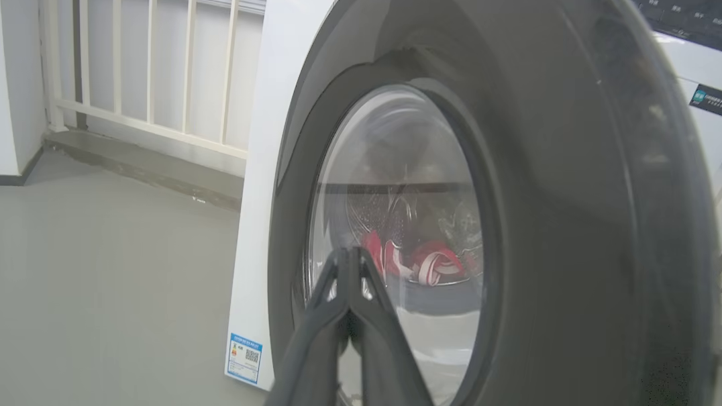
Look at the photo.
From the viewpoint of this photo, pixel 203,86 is 1220 mm away.
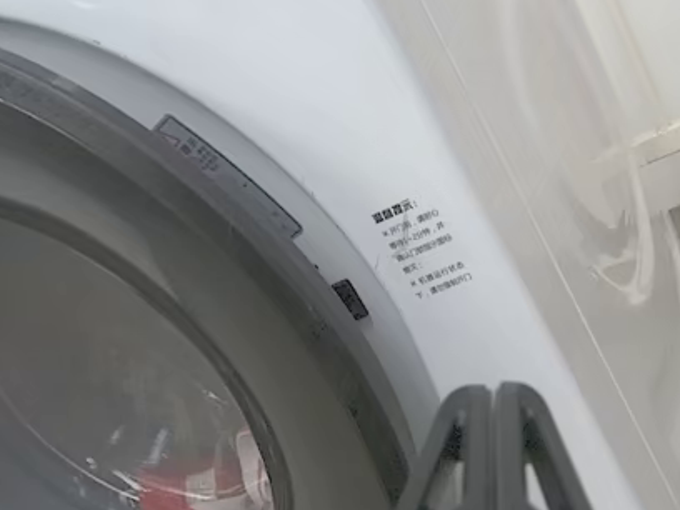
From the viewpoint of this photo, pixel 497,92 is 414 mm away.
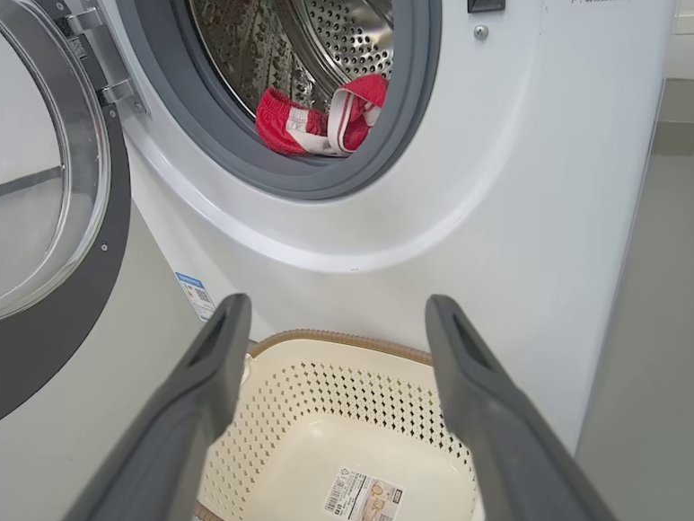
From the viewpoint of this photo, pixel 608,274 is 311 mm away.
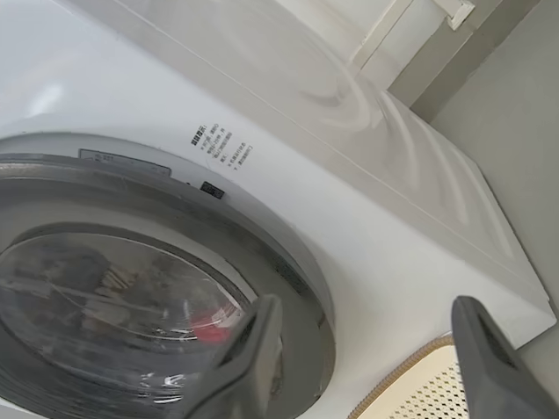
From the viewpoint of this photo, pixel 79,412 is 620 mm away.
